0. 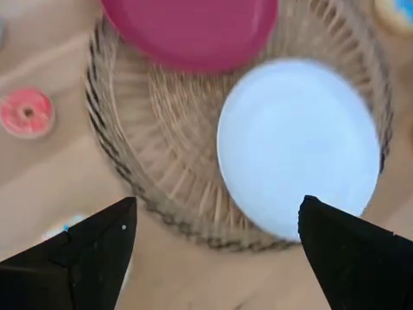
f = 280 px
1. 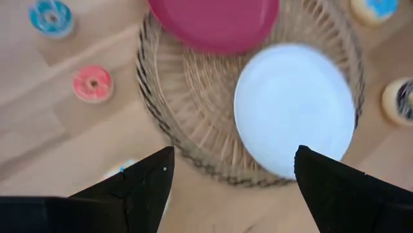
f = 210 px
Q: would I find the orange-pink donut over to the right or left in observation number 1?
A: left
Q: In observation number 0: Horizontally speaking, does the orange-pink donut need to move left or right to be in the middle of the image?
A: right
